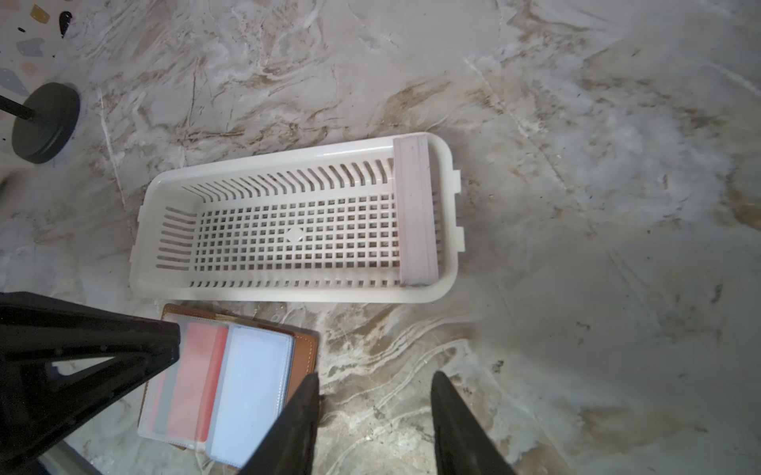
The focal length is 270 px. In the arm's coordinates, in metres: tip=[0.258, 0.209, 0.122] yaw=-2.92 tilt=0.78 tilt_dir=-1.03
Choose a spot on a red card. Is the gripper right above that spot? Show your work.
Red card: pixel (197, 378)
Where the gripper would land: (415, 349)
Error right in the image ≈ -0.184 m
Error up in the image ≈ -0.025 m
Image right, in the arm's axes = (cos(yaw), sin(yaw)) = (cos(-2.92), sin(-2.92)) = (-0.976, -0.220)
Image up, in the arm's axes = (-sin(yaw), cos(yaw)) = (0.220, -0.976)
Move = error right × image right + error up × image up = -0.184 × (-0.976, -0.220) + (-0.025) × (0.220, -0.976) = (0.174, 0.065) m
Target = tip + move = (0.258, 0.209) + (0.174, 0.065) = (0.432, 0.274) m
Length of the move = √(0.174² + 0.065²) = 0.186 m
Lined up (within 0.02 m)? 0.186 ≥ 0.02, so no
